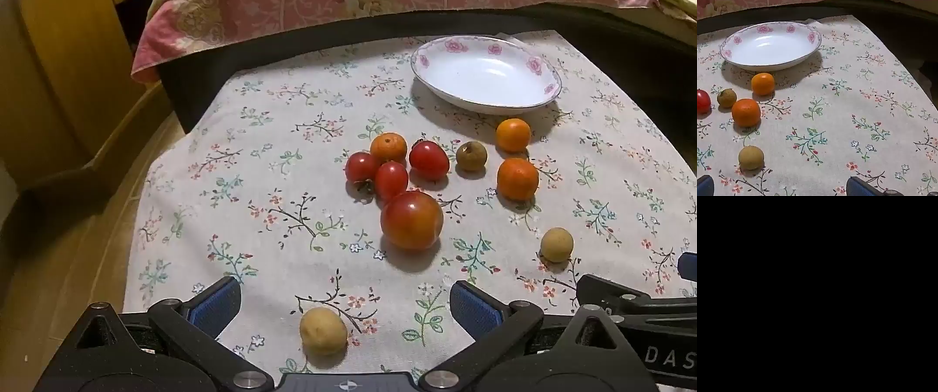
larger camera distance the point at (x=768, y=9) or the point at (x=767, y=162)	the point at (x=768, y=9)
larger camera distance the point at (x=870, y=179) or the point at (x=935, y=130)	the point at (x=935, y=130)
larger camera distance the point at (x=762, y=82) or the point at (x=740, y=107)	the point at (x=762, y=82)
